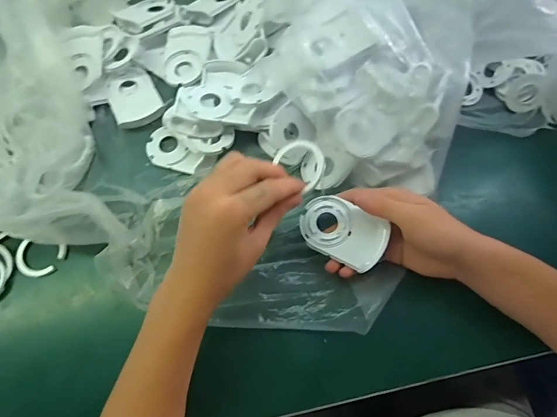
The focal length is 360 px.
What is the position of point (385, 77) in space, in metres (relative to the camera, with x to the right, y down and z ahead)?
(0.108, -0.131, 0.363)

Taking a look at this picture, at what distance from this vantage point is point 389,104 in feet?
1.210

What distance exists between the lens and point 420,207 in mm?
315

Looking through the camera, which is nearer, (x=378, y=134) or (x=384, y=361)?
(x=378, y=134)

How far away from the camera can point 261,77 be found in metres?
0.403

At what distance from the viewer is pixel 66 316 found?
374mm

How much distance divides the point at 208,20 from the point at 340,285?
1.262 feet

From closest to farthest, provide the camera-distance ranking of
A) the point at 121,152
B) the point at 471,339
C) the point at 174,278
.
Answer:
1. the point at 174,278
2. the point at 471,339
3. the point at 121,152

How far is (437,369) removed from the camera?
418 millimetres

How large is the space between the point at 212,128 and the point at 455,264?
0.287 m

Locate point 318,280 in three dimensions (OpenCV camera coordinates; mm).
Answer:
(41, 74, 369)

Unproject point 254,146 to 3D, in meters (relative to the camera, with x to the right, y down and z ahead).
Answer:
(-0.029, -0.075, 0.436)

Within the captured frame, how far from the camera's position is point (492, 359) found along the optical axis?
387mm

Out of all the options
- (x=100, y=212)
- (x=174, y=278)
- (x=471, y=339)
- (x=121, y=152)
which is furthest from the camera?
(x=121, y=152)

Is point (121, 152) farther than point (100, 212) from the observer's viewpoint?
Yes

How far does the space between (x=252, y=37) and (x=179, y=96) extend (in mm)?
110

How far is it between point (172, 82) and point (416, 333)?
41.9 cm

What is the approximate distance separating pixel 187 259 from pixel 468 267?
238mm

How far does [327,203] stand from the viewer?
1.189 feet

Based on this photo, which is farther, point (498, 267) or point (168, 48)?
point (168, 48)

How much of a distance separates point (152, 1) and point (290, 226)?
39.0cm

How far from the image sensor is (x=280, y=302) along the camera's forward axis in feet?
1.210

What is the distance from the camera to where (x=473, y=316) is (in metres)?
0.384
